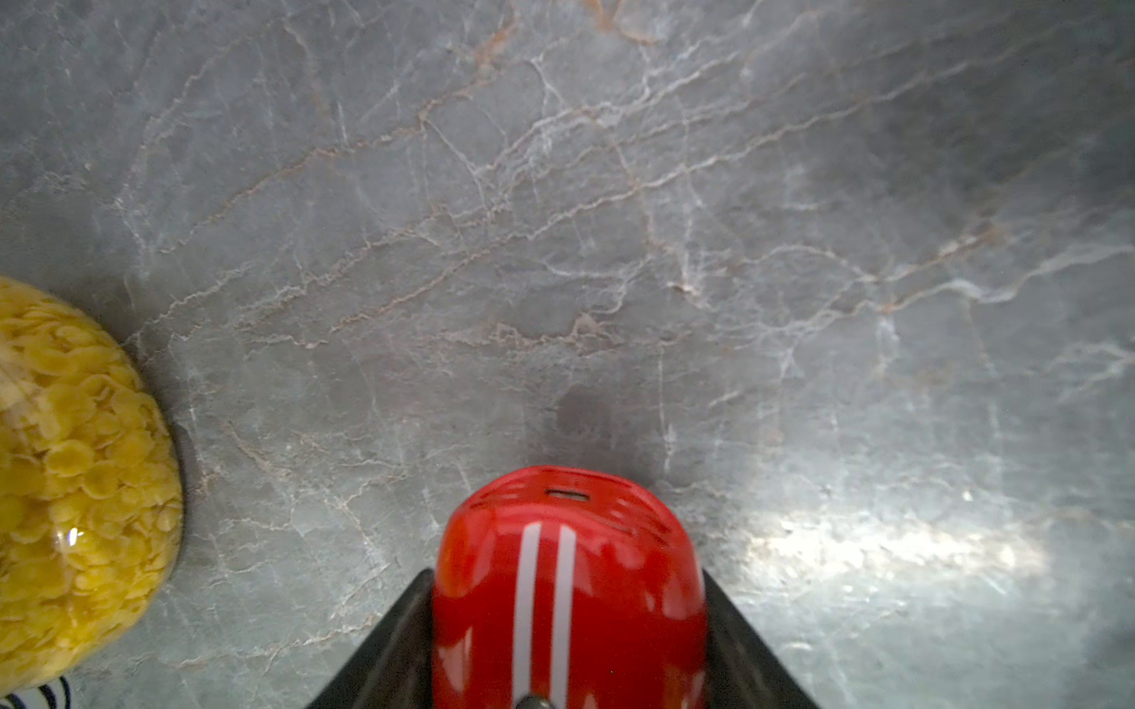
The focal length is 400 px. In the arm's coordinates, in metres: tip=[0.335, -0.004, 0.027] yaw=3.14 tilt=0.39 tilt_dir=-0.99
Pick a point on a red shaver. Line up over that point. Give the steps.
Red shaver: pixel (568, 540)
Spot straight below the gripper: (563, 583)
Offset right in the picture ≈ 0.006 m
Offset up in the picture ≈ 0.025 m
Picture right, in the arm's axes = (cos(yaw), sin(yaw)) = (cos(3.14), sin(3.14)) = (-1.000, 0.002)
Picture up, in the arm's axes = (-sin(yaw), cos(yaw)) = (-0.002, -1.000)
Move = offset right × picture right + offset up × picture up = 0.006 × (-1.000, 0.002) + 0.025 × (-0.002, -1.000) = (-0.006, -0.025) m
Goal = tip + move = (0.335, -0.004) + (-0.006, -0.025) = (0.329, -0.029) m
Length of the move = √((-0.006)² + (-0.025)²) = 0.026 m
Lined up before the move (within 0.02 m)? 0.026 ≥ 0.02, so no
